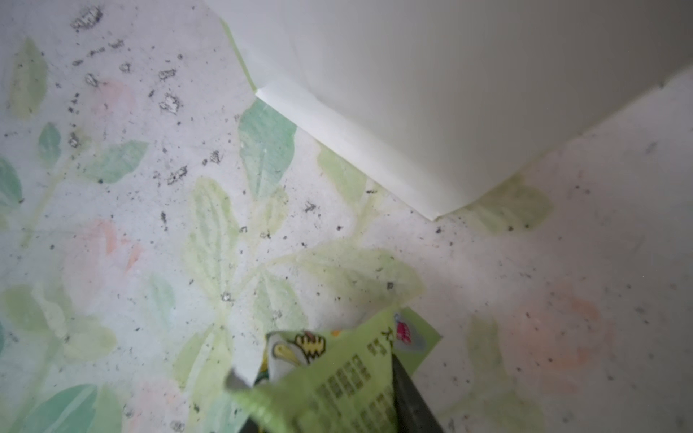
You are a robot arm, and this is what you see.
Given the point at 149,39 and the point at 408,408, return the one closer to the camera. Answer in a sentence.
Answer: Out of the point at 149,39 and the point at 408,408, closest to the camera is the point at 408,408.
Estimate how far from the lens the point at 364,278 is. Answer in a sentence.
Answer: The range from the camera to the point at 364,278 is 11.5 cm.
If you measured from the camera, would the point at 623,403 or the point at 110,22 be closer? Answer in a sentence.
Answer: Between the point at 623,403 and the point at 110,22, the one that comes first in depth is the point at 623,403.
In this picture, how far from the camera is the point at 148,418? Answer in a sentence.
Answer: In this image, the depth of the point at 148,418 is roughly 11.7 cm.
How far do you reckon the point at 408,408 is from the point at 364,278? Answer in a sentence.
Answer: The vector from the point at 408,408 to the point at 364,278 has a length of 5.6 cm.
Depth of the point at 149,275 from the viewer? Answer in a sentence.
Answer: The range from the camera to the point at 149,275 is 12.2 cm.
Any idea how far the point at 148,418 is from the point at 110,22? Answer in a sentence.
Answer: From the point at 148,418 to the point at 110,22 it is 19.6 cm.
